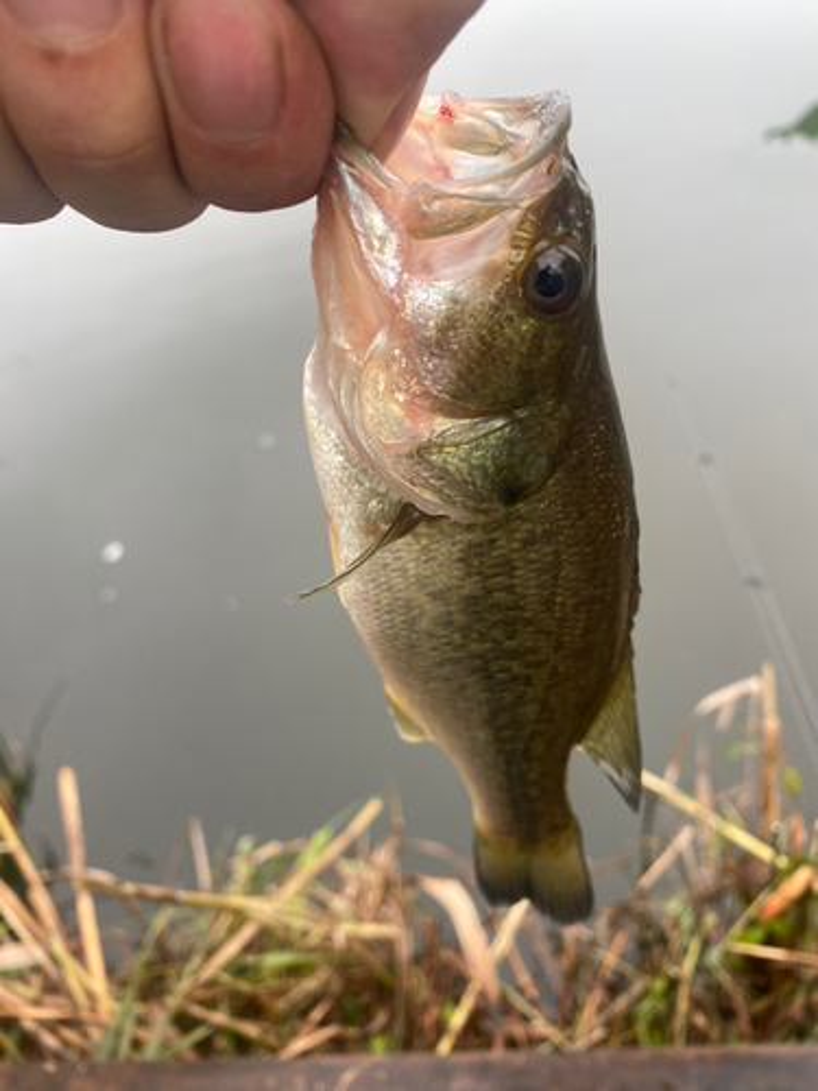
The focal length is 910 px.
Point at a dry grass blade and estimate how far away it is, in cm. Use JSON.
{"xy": [79, 889], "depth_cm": 36.6}
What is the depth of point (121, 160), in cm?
12.9
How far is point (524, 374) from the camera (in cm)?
17.9
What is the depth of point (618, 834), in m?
0.427
